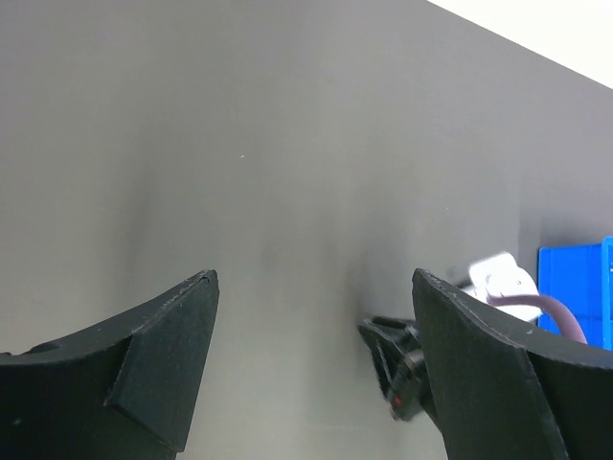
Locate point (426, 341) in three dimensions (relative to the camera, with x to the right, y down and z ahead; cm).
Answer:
(4.0, 3.8, 12.9)

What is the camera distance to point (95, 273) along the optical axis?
31.1 centimetres

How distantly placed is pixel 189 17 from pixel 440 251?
366 mm

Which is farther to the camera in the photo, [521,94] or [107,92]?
[521,94]

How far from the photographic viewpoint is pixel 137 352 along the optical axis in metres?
0.083

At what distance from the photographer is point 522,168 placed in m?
0.500

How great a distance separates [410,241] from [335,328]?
0.427 feet

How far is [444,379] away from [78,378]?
95 millimetres

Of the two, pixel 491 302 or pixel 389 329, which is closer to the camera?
pixel 491 302

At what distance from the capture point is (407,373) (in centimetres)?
28.1

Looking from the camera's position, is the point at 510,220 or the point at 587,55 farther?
the point at 587,55

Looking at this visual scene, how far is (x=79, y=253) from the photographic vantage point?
31.0cm

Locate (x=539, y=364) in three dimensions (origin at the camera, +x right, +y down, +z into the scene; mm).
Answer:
(39, 23, 64)

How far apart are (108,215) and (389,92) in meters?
0.329

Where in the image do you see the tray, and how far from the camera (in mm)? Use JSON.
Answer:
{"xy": [577, 287], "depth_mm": 434}

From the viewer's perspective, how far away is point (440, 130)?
0.459m

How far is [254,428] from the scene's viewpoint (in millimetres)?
339

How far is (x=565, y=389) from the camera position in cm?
5.7
